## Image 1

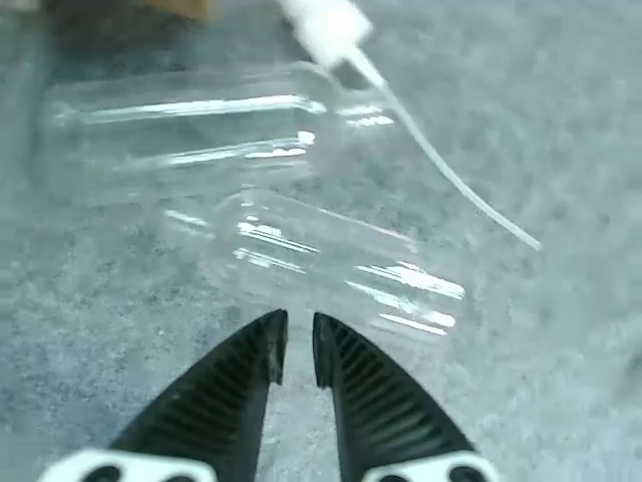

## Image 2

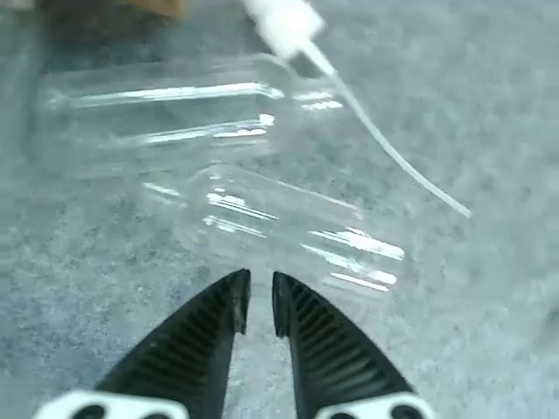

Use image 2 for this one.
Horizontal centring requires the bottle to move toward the right.
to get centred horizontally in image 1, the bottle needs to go right.
